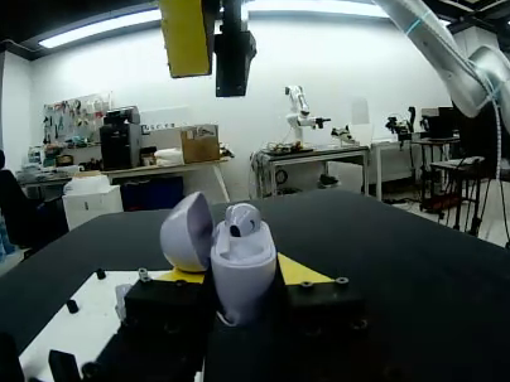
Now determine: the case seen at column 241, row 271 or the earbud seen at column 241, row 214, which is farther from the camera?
the earbud
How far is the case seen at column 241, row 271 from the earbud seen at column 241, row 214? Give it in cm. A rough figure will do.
~3 cm
